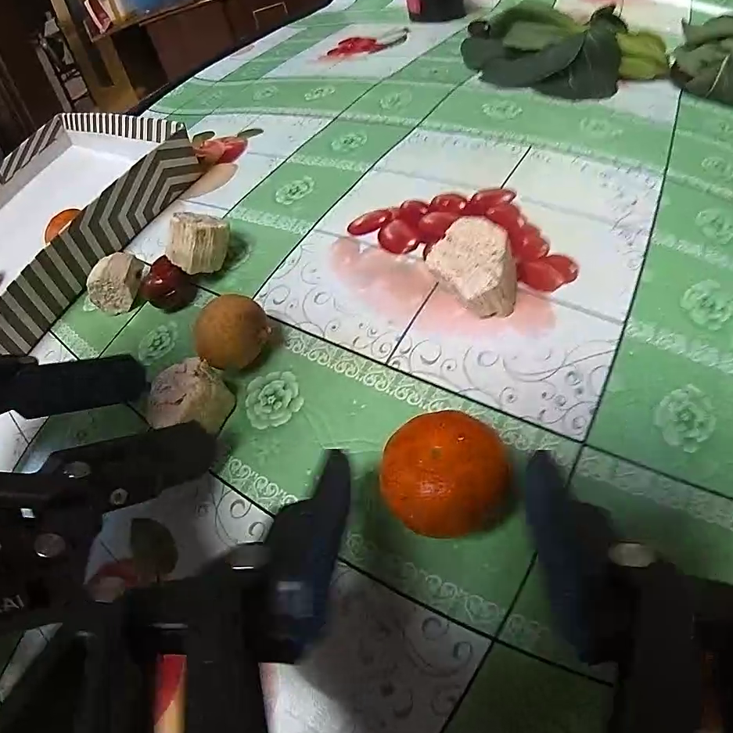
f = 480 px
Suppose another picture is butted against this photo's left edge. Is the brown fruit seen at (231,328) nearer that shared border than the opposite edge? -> yes
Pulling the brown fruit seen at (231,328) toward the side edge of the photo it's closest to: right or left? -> left
